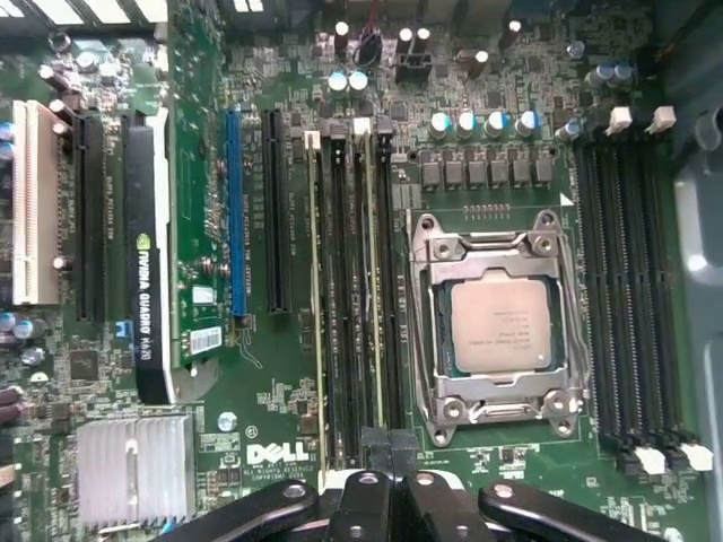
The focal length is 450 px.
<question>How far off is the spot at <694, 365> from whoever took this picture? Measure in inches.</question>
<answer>Roughly 7.9 in.</answer>
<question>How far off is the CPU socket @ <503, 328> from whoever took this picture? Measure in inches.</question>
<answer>Roughly 7.7 in.</answer>
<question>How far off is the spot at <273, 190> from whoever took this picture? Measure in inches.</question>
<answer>Roughly 7.8 in.</answer>
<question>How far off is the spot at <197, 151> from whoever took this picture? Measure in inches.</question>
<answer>Roughly 5.9 in.</answer>
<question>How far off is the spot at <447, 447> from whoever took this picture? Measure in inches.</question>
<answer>Roughly 7.8 in.</answer>
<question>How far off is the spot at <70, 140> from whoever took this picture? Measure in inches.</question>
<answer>Roughly 7.8 in.</answer>
